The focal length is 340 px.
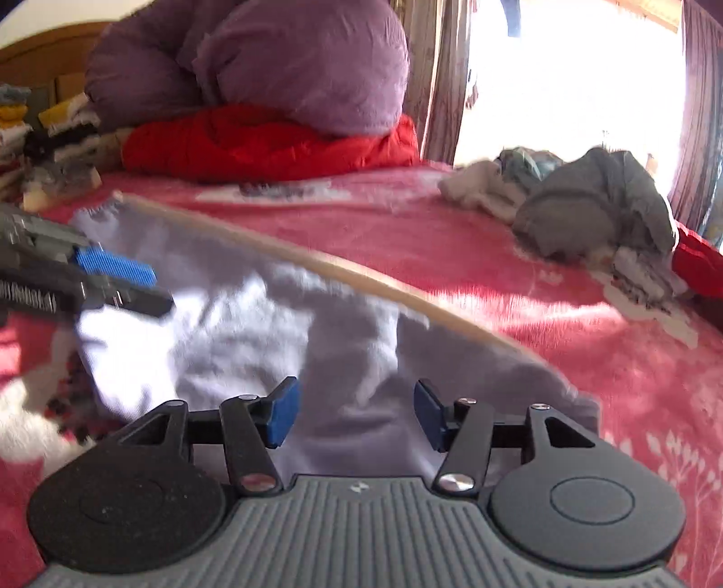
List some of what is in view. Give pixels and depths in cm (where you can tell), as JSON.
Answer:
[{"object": "purple duvet", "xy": [294, 64], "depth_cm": 45.2}, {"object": "red quilt", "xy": [271, 140], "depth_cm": 53.7}, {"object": "beige band", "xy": [362, 276]}, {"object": "bed", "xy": [377, 219], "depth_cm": 41.9}]

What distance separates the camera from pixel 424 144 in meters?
1.89

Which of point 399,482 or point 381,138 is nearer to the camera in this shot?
point 399,482

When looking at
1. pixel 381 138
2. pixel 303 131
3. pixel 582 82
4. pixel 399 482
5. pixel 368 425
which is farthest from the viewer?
pixel 582 82

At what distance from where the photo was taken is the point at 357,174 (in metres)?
0.65

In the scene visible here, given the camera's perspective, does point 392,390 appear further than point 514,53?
No

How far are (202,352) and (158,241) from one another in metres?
0.18

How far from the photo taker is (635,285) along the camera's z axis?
0.37 m

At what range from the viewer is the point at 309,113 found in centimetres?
53.0

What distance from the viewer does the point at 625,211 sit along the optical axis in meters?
0.39

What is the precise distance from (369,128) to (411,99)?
142.4 cm

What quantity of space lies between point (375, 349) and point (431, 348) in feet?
0.11

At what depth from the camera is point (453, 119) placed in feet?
5.87

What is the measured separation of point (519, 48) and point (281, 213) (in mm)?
3373

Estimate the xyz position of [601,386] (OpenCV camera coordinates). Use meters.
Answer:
(0.184, 0.062, 0.199)

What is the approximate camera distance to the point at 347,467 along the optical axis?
13.9 cm

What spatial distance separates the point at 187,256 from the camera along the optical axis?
0.28 metres

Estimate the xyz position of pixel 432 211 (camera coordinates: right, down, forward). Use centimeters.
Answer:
(11.3, -14.1, 48.5)
